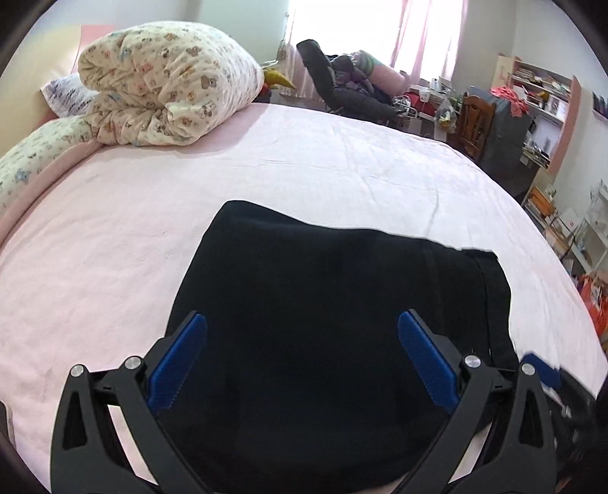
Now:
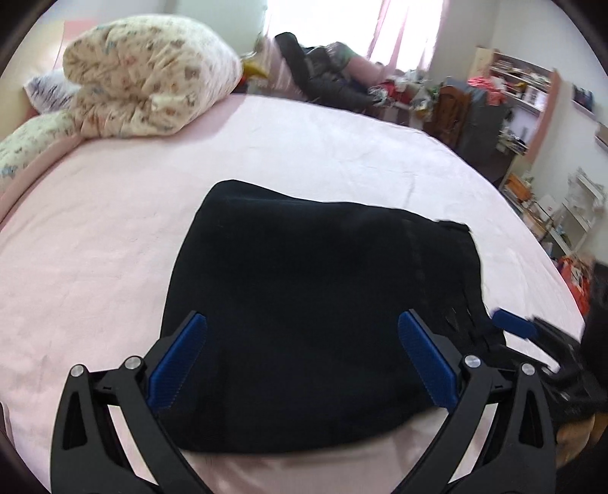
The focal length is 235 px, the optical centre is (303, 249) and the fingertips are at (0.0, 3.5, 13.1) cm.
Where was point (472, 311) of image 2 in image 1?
[493, 349]
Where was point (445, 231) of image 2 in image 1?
[469, 260]
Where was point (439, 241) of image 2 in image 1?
[462, 273]
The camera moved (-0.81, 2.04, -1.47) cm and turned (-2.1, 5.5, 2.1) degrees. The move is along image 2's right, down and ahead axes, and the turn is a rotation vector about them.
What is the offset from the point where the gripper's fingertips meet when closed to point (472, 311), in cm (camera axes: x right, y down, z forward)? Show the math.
Same point in image 1: (493, 349)
Lens distortion: too large to triangulate
Estimated depth: about 19.1 cm
Right of the camera: about 17.6 cm
Down from the camera: about 6.4 cm
From the fingertips = (right, down, depth) - fingertips = (17.6, 6.4, 19.1) - (0.0, 3.5, 13.1) = (17.6, 2.9, 6.0) cm
Would the fingertips close on that exact spot? no
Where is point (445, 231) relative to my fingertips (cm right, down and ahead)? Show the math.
Same point in image 1: (469, 260)
Lens distortion: too large to triangulate
Estimated depth: about 23.2 cm
Right of the camera: about 16.2 cm
Down from the camera: about -2.1 cm
From the fingertips = (right, down, depth) - fingertips = (16.2, -2.1, 23.2) - (0.0, 3.5, 13.1) = (16.2, -5.6, 10.1) cm
Would the fingertips close on that exact spot? no
